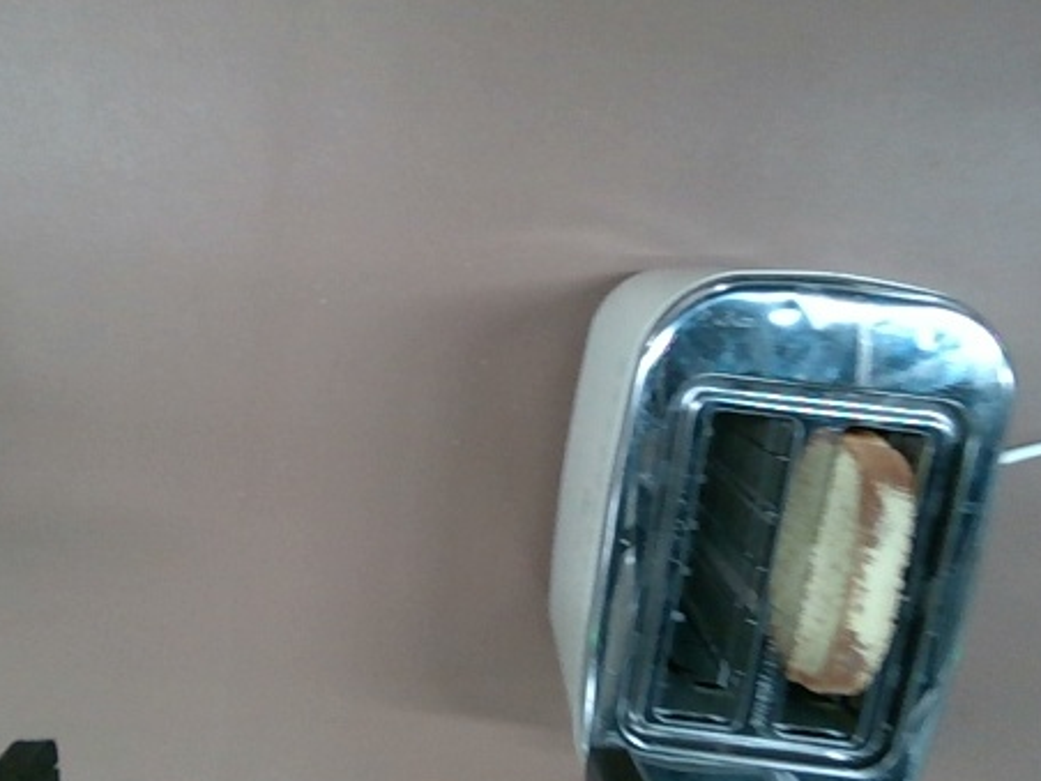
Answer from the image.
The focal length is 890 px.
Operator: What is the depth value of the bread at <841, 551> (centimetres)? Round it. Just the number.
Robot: 33
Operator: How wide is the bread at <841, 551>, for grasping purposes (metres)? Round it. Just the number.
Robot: 0.05
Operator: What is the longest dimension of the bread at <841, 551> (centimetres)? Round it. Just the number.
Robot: 10
